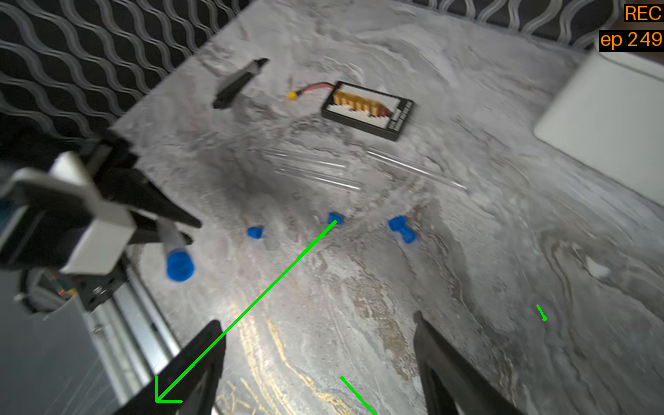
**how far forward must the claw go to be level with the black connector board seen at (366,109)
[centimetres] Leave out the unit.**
35.0

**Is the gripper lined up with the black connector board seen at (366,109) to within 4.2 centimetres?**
no

